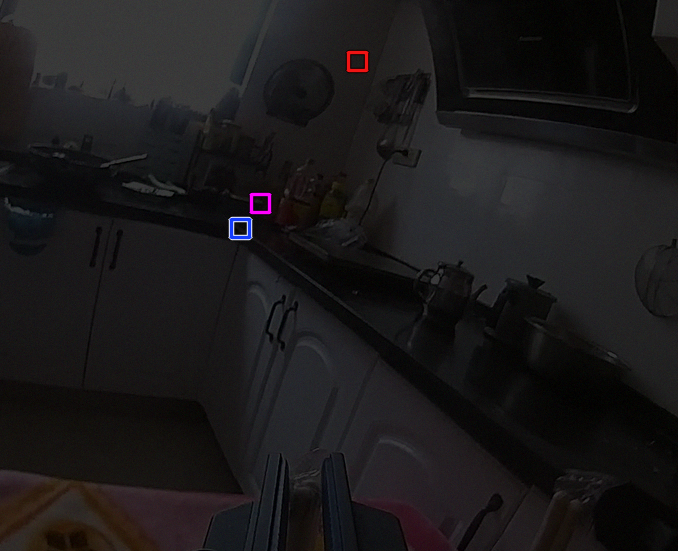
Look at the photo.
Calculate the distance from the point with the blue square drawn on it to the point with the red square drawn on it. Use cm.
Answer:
109 centimetres
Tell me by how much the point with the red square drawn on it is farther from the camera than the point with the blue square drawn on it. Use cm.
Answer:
58 centimetres
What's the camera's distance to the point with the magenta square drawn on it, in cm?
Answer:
188 centimetres
